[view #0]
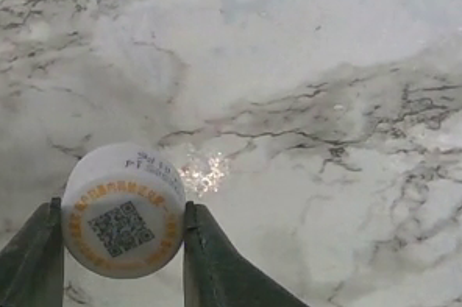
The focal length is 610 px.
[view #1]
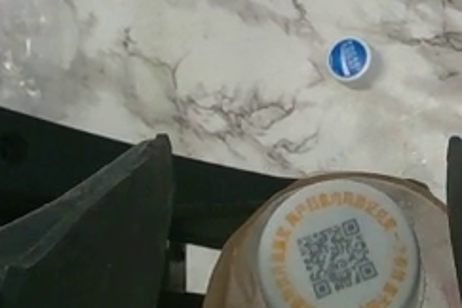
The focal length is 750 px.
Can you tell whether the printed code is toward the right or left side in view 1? right
